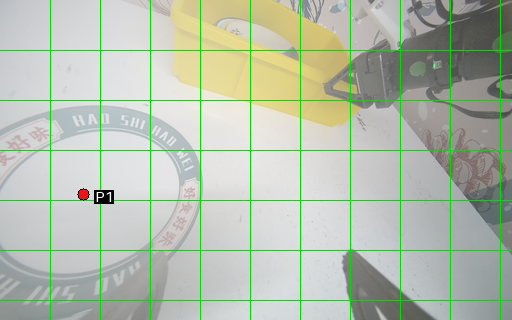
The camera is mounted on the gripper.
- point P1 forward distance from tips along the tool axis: 74 mm.
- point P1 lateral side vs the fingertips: Left.
